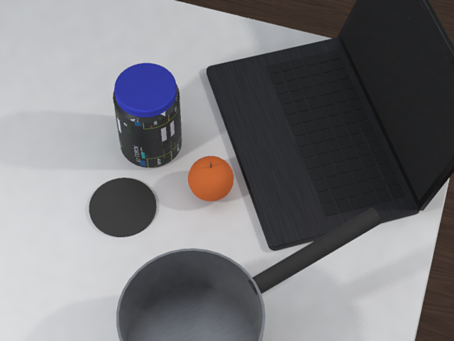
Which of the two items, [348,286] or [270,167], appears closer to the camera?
[348,286]

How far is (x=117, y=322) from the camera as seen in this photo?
104.1 cm

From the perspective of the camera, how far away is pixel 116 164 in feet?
4.161

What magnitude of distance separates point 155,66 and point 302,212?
0.892ft

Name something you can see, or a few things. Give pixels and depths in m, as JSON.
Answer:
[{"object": "laptop", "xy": [343, 121], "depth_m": 1.297}]

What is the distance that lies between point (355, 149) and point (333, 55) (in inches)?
6.58

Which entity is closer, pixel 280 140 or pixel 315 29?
pixel 280 140

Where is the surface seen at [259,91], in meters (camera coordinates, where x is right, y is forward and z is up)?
(0.046, 1.323, 0.113)

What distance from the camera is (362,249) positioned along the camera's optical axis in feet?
3.943

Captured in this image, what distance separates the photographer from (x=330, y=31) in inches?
94.47

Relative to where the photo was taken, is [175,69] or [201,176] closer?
[201,176]

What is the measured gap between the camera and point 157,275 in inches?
43.97

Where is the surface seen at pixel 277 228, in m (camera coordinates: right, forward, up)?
(0.065, 1.203, -0.076)

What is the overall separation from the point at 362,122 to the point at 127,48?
369 mm

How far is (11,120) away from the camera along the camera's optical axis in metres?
1.306

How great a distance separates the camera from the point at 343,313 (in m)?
1.152

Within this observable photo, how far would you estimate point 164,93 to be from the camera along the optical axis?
3.839 ft

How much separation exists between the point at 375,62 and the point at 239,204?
0.280m
